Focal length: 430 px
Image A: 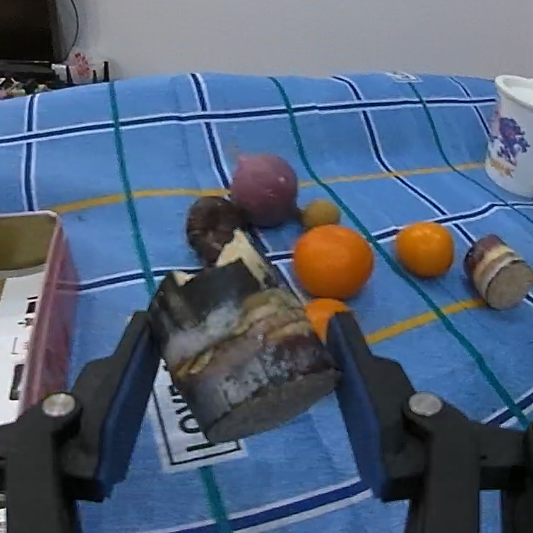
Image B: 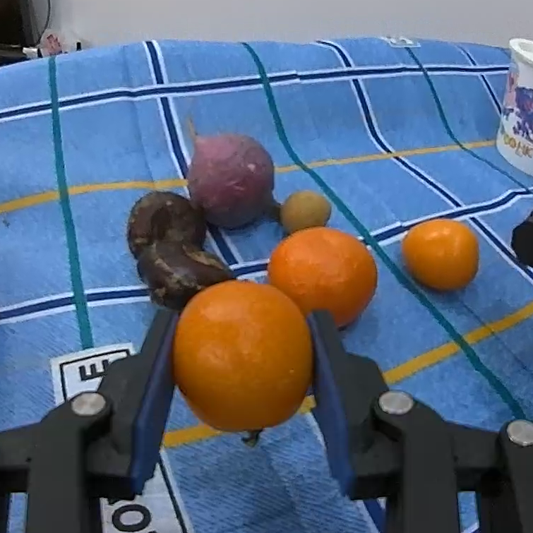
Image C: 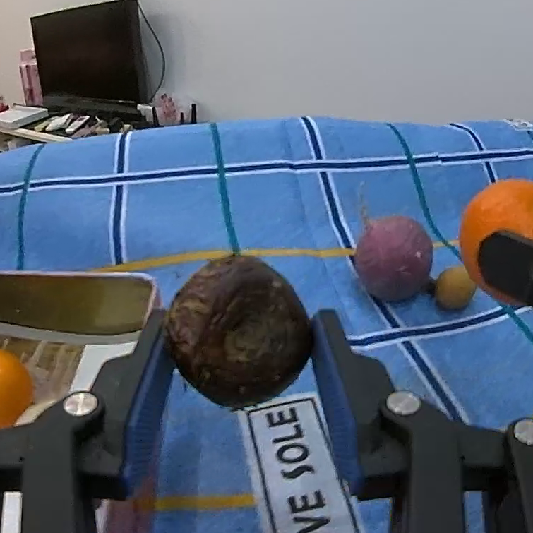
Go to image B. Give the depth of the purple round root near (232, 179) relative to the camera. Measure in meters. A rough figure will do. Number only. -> 0.21
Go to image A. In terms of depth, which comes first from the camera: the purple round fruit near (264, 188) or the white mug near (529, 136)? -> purple round fruit
